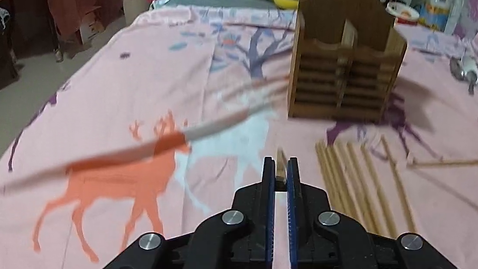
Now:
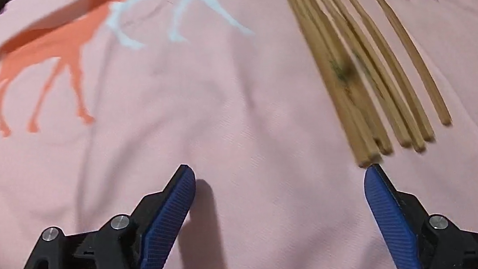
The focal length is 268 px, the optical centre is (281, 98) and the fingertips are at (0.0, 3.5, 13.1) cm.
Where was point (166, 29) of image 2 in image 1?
[229, 198]
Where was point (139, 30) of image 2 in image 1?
[206, 193]
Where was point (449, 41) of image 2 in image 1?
[442, 206]
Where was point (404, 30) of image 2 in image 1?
[407, 204]
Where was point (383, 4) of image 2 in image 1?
[396, 176]
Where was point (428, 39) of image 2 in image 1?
[425, 208]
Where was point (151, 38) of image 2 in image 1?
[218, 204]
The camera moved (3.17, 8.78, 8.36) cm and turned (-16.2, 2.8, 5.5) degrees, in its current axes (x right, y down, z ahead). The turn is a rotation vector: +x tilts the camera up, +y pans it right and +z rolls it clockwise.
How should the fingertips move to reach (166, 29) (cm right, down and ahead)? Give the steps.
Same point in image 1: (229, 198)
Lens distortion: too large to triangulate
Estimated depth ≈ 19.4 cm
Right of the camera ≈ -9.1 cm
Down from the camera ≈ -5.5 cm
From the fingertips = (right, down, depth) - fingertips = (-9.1, -5.5, 19.4) - (0.0, 3.5, 13.1) = (-9.1, -9.0, 6.3) cm
Between the fingers? no
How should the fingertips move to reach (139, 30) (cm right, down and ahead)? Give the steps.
Same point in image 1: (206, 193)
Lens distortion: too large to triangulate
Estimated depth ≈ 19.2 cm
Right of the camera ≈ -11.6 cm
Down from the camera ≈ -5.6 cm
From the fingertips = (right, down, depth) - fingertips = (-11.6, -5.6, 19.2) - (0.0, 3.5, 13.1) = (-11.6, -9.1, 6.1) cm
Between the fingers? no
